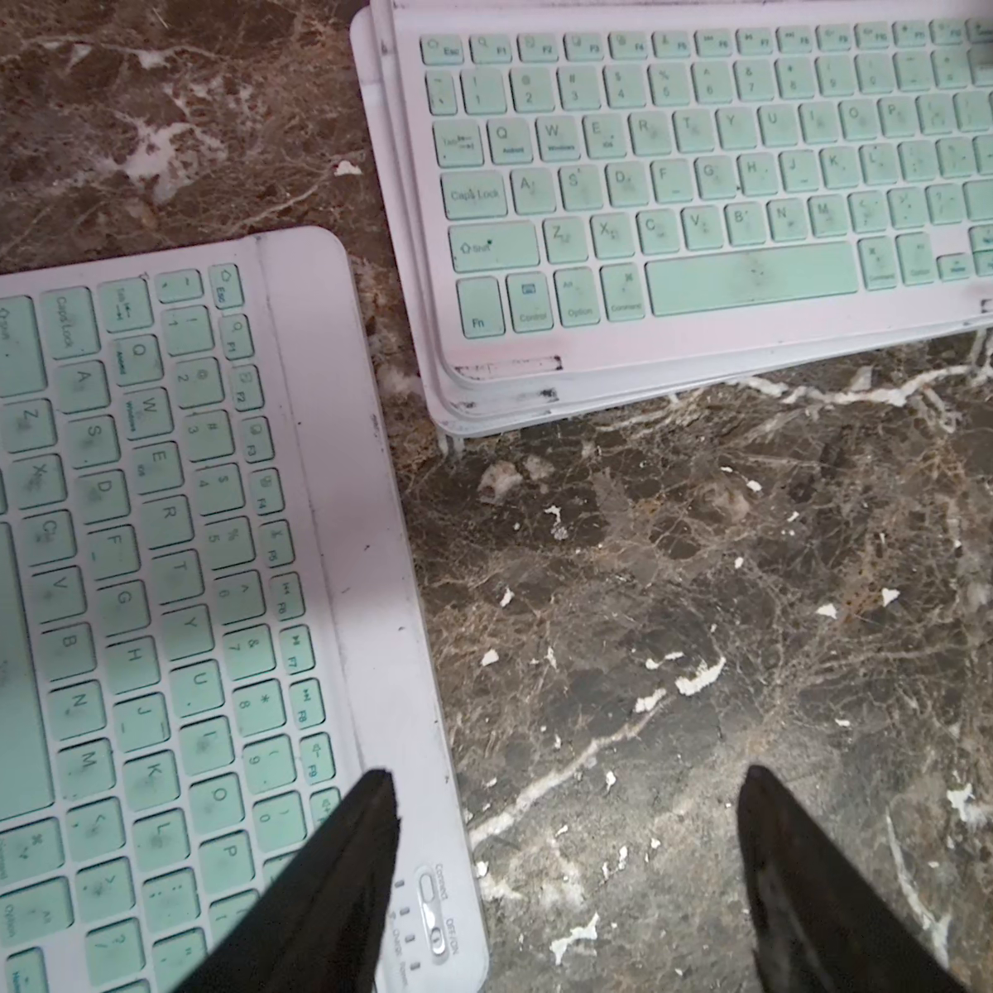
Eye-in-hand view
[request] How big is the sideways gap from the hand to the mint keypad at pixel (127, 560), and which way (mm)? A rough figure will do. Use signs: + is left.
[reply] 139
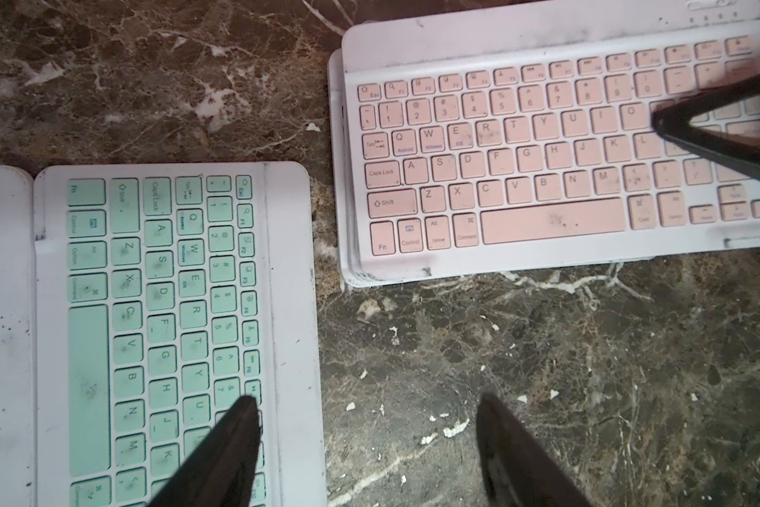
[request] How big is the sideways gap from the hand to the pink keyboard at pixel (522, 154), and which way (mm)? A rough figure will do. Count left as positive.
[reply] -95
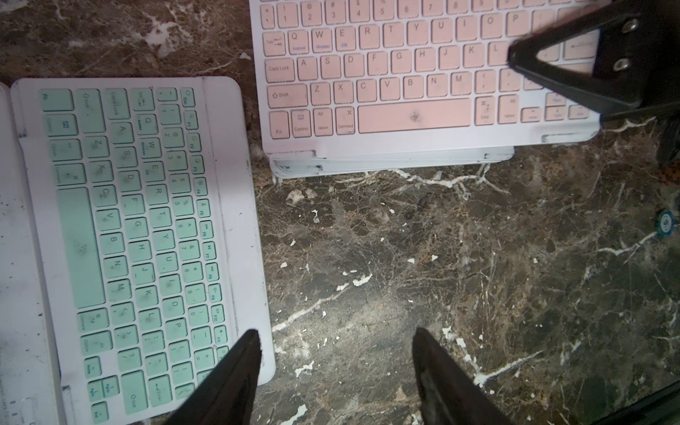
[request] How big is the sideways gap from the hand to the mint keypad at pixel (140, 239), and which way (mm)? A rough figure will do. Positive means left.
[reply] 153
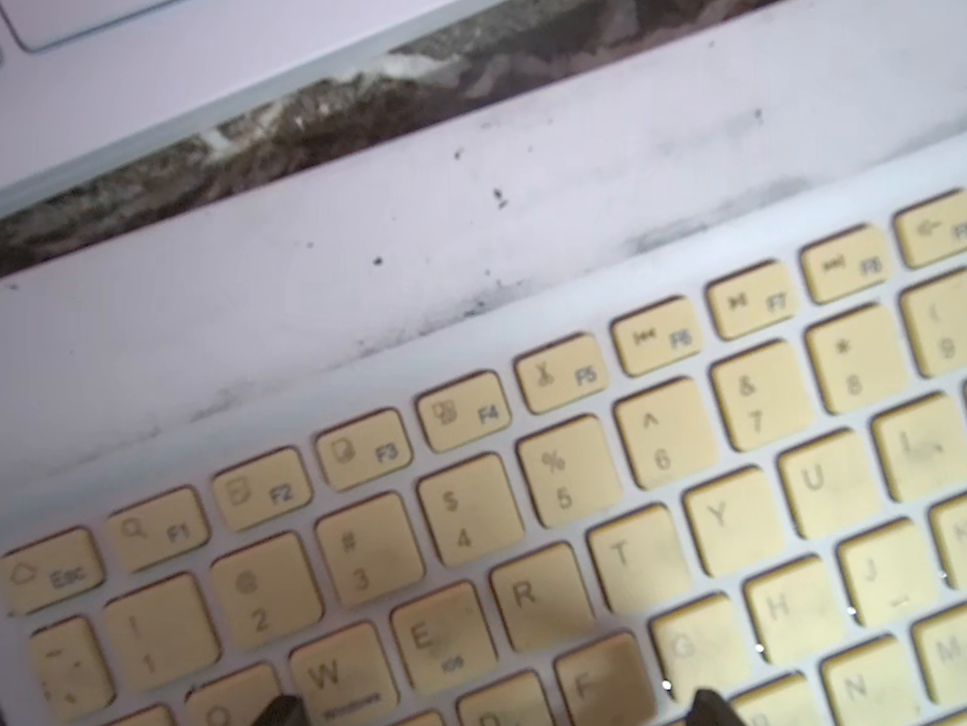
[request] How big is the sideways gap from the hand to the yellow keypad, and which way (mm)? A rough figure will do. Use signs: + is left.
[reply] -60
